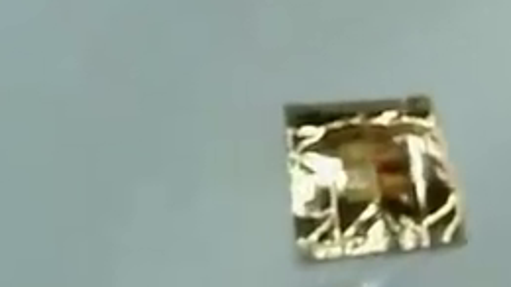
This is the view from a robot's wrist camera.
The camera sees the gold packet at a depth of 6.2 in.
The true width of the gold packet is 2.5 in.
